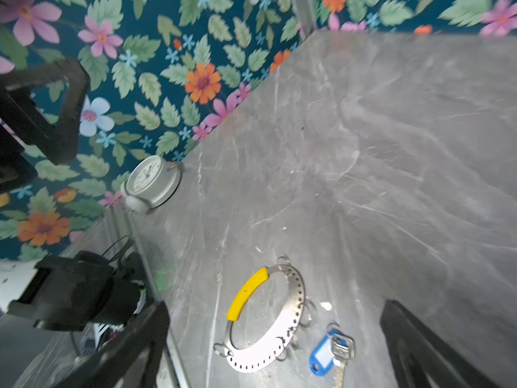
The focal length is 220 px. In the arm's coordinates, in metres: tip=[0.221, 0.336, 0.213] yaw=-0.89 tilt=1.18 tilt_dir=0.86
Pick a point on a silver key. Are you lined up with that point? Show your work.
Silver key: at (342, 344)
Where the gripper would land, going straight down: (344, 347)
Offset right in the picture ≈ -0.002 m
Offset up in the picture ≈ 0.003 m
Picture right, in the arm's axes = (cos(yaw), sin(yaw)) = (cos(-0.89), sin(-0.89)) = (0.629, -0.777)
Picture up, in the arm's axes = (-sin(yaw), cos(yaw)) = (0.777, 0.629)
Move = offset right × picture right + offset up × picture up = -0.002 × (0.629, -0.777) + 0.003 × (0.777, 0.629) = (0.001, 0.003) m
Goal = tip + move = (0.221, 0.336) + (0.001, 0.003) = (0.222, 0.339) m
Distance to move = √(0.001² + 0.003²) = 0.003 m
Lined up (within 0.02 m)? 0.003 < 0.02, so yes
